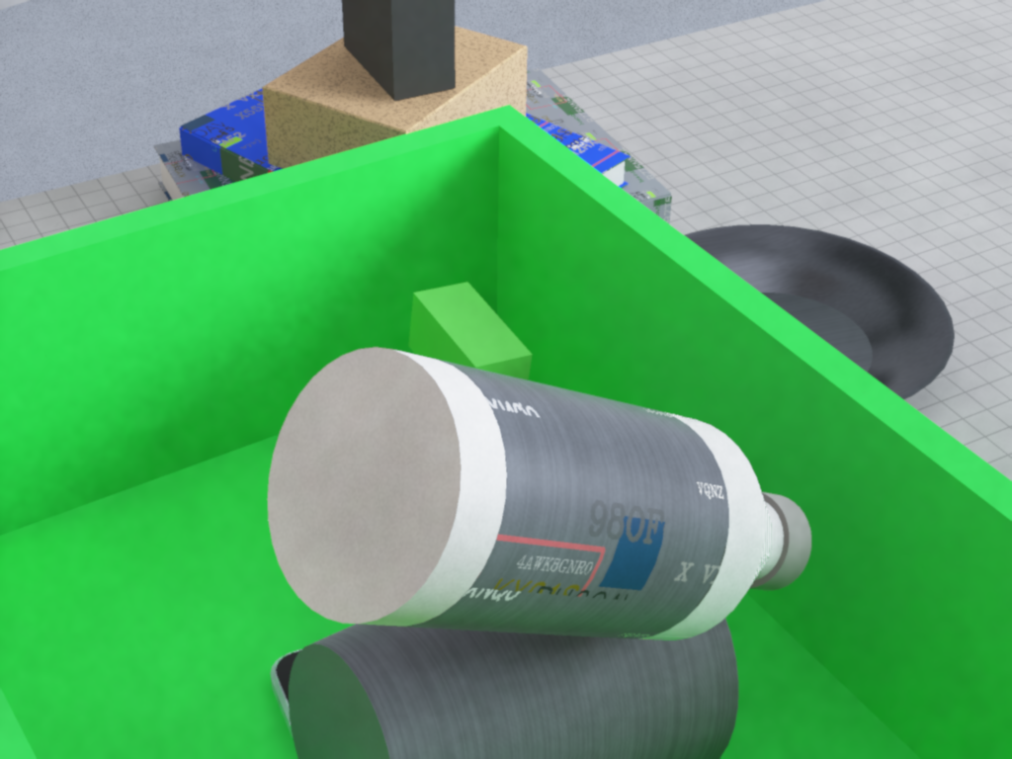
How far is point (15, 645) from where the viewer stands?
1.941 feet

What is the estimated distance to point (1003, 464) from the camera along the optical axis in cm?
68.6

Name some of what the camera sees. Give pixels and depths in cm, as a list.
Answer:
- block [465, 332]: 59.5 cm

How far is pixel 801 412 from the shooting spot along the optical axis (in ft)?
1.808

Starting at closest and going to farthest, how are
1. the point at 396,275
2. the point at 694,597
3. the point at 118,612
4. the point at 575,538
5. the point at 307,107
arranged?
1. the point at 575,538
2. the point at 694,597
3. the point at 118,612
4. the point at 396,275
5. the point at 307,107

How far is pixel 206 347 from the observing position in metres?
0.645

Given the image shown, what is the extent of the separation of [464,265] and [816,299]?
18.3cm

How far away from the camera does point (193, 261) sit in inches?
24.40

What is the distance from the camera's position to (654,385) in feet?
2.059

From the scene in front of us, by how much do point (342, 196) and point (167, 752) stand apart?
0.224m

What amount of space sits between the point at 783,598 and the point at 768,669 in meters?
0.027

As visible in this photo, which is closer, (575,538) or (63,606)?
(575,538)

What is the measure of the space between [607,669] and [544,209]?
241 mm

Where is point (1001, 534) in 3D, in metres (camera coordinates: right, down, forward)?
(0.148, 0.046, 0.484)

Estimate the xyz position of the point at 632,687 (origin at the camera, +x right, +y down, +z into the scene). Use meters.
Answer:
(0.037, 0.090, 0.475)

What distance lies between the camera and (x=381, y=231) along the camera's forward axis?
2.175 feet

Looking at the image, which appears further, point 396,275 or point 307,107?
point 307,107

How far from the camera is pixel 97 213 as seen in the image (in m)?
0.836
